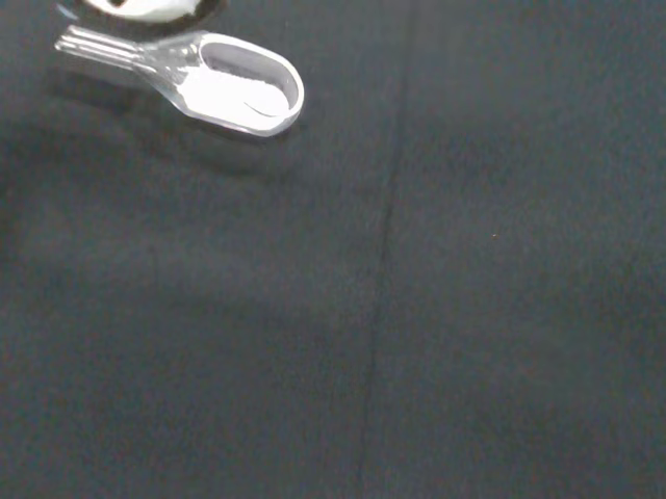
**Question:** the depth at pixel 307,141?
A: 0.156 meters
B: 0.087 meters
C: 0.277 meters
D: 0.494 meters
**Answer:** C

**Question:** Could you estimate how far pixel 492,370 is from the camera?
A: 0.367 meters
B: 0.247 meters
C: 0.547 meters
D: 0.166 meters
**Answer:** B

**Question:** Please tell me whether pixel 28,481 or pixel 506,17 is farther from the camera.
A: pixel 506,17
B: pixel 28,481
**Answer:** A

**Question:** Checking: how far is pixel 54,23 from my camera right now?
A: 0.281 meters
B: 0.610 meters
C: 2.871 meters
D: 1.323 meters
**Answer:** A

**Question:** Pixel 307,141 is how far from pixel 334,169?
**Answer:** 0.018 meters

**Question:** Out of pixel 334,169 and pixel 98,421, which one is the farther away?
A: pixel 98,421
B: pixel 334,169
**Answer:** B

